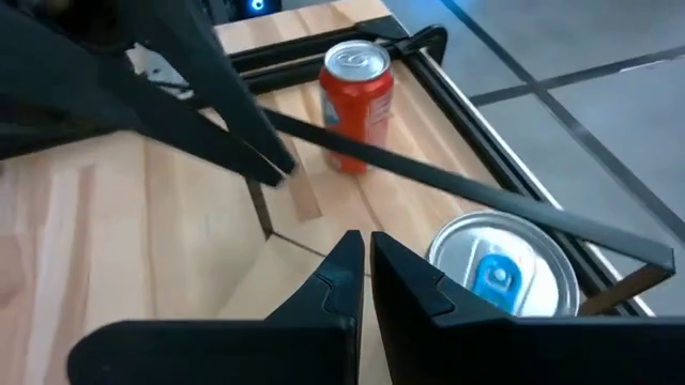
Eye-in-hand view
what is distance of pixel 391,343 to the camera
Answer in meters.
Pixel 391,343 sits about 0.082 meters away.

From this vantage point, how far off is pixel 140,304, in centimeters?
About 30.1 centimeters.

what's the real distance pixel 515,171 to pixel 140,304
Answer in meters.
Somewhere around 0.374 meters.

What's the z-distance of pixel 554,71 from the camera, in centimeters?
I'd estimate 181.0 centimeters.

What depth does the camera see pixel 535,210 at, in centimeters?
Maybe 14.0 centimeters.

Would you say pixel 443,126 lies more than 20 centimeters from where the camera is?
Yes

